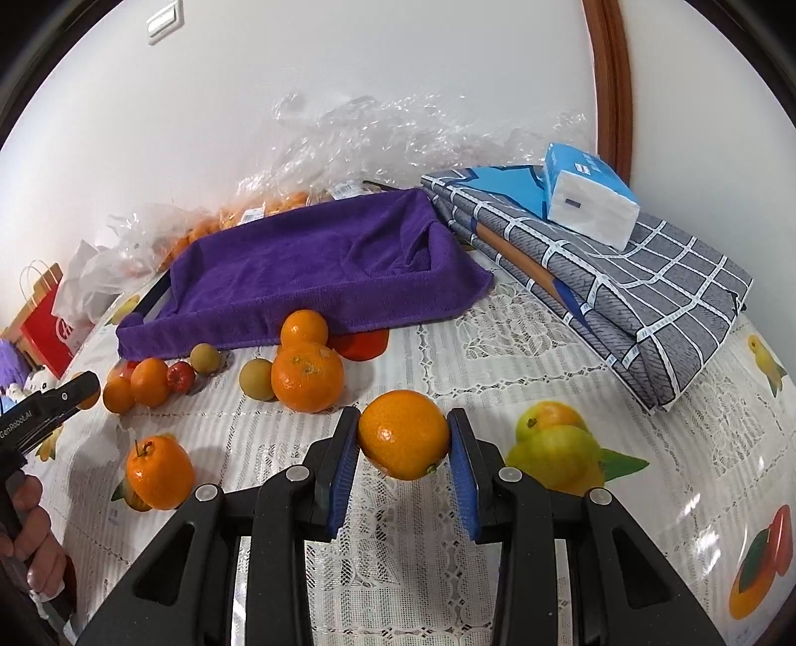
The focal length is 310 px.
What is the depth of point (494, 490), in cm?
7.3
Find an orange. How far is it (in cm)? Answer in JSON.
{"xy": [403, 434], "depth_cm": 9.8}
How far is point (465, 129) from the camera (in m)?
0.403
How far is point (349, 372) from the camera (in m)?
0.188
